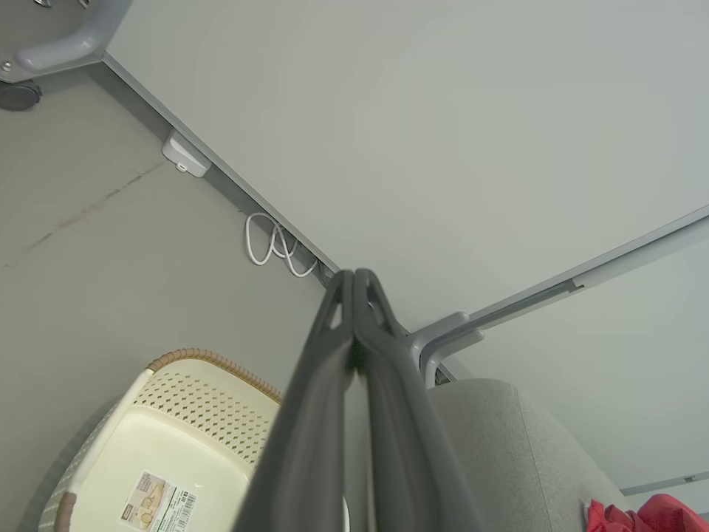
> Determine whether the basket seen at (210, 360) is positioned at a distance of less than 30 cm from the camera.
no
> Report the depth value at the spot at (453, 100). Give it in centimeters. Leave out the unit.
60.5
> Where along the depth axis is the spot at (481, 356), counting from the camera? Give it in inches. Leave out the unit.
39.9
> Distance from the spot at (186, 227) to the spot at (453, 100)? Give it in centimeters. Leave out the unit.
54.1
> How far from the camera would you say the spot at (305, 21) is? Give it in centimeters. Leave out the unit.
56.3
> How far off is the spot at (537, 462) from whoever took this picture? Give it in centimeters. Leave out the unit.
53.9
